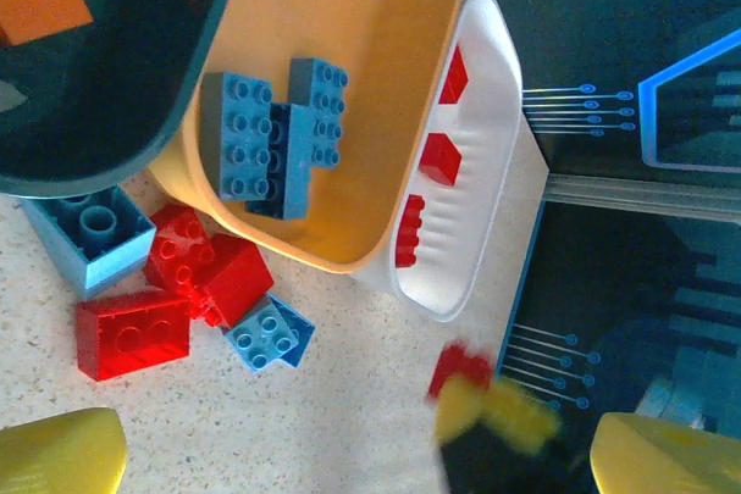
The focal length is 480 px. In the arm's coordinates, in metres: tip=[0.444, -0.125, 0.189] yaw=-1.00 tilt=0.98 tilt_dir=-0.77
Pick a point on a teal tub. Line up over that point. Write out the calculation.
Teal tub: pixel (106, 101)
Where the gripper would land: (1, 276)
Error right in the picture ≈ 0.037 m
Error up in the picture ≈ 0.067 m
Picture right, in the arm's axes = (cos(yaw), sin(yaw)) = (cos(-1.00), sin(-1.00)) = (0.540, -0.841)
Picture up, in the arm's axes = (-sin(yaw), cos(yaw)) = (0.841, 0.540)
Move = error right · picture right + error up · picture up = 0.037 · (0.540, -0.841) + 0.067 · (0.841, 0.540) = (0.076, 0.005) m
New position = tip + move = (0.444, -0.125) + (0.076, 0.005) = (0.520, -0.120) m
Length of the move = √(0.076² + 0.005²) = 0.076 m
Lined up before the move (within 0.02 m)? 0.076 ≥ 0.02, so no
